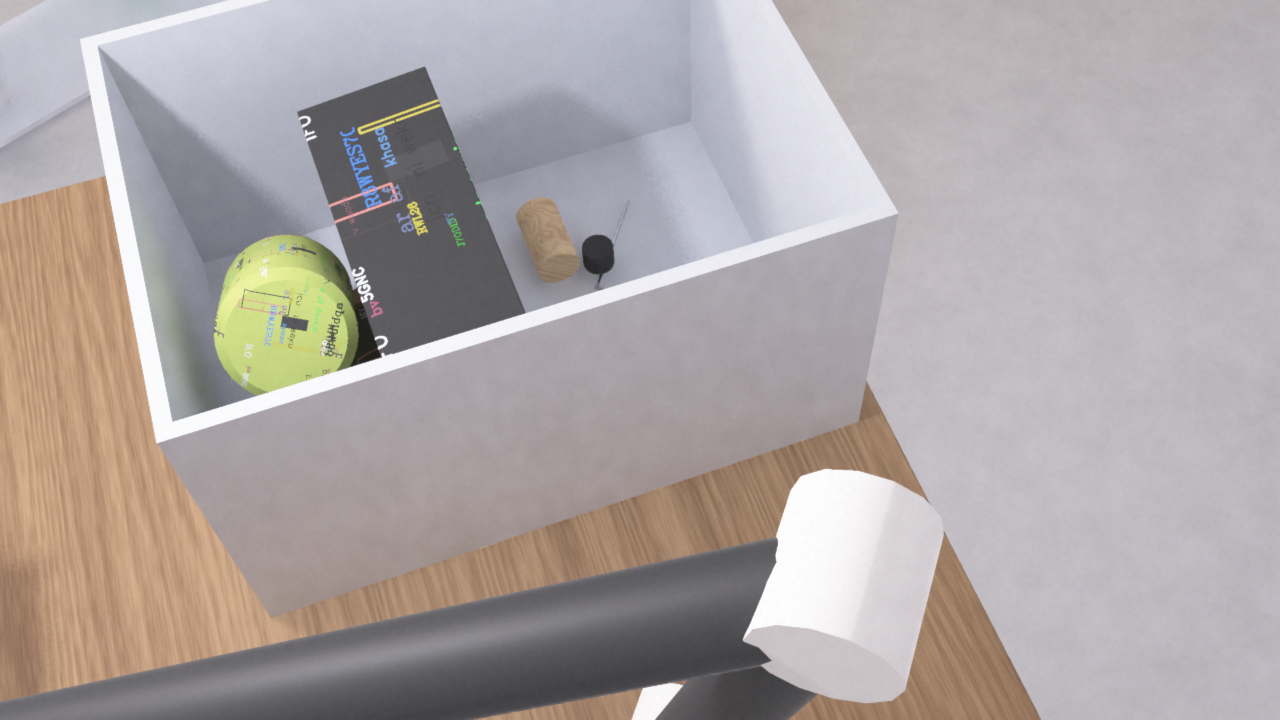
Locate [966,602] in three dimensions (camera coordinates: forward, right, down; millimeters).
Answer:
(859, 201, 150)

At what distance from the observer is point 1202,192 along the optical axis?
1901 mm

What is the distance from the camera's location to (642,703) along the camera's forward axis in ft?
2.330

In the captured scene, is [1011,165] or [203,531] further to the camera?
[1011,165]

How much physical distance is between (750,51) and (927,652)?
1.274 ft

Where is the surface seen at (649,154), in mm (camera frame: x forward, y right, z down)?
(1063, 7, -157)

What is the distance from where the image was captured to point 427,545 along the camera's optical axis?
86.3 centimetres

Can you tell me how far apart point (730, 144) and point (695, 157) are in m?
0.072

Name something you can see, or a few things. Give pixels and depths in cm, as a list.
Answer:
- box [408,214]: 79.6 cm
- cap [598,254]: 98.6 cm

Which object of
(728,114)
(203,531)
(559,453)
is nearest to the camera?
(559,453)

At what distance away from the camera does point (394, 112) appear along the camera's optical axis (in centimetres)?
83.0

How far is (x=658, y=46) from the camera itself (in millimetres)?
1002

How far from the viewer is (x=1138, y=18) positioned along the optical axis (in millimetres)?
2087

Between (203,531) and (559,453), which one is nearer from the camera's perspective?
(559,453)

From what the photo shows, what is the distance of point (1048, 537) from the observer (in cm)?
162.8

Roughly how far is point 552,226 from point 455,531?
9.61 inches

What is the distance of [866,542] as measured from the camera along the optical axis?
0.455 metres

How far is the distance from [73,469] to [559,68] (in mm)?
430
